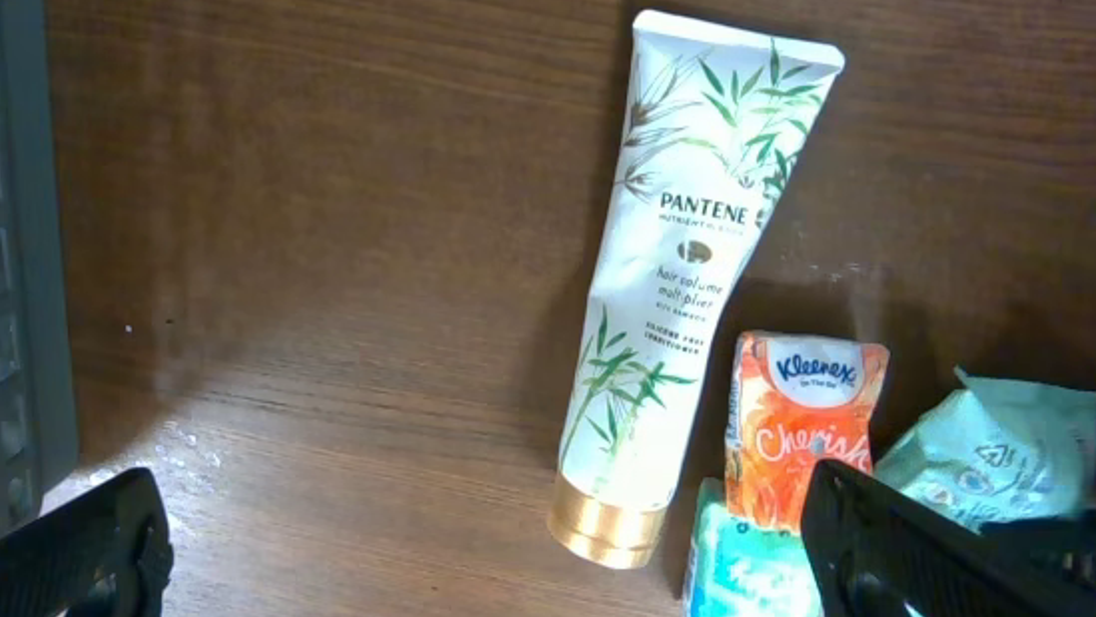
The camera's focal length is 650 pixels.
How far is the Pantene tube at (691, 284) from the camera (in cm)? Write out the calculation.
Physical size ~ 21.3 cm
Opposite edges: (636, 565), (741, 30)
Size in the image = sqrt((741 - 636)**2 + (565 - 30)**2) = 545 px
Depth = focal length * physical size / size in the image = 650 * 21.3 / 545 = 25.4 cm
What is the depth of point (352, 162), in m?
0.280
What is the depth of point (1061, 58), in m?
0.238
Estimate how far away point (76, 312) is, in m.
0.315
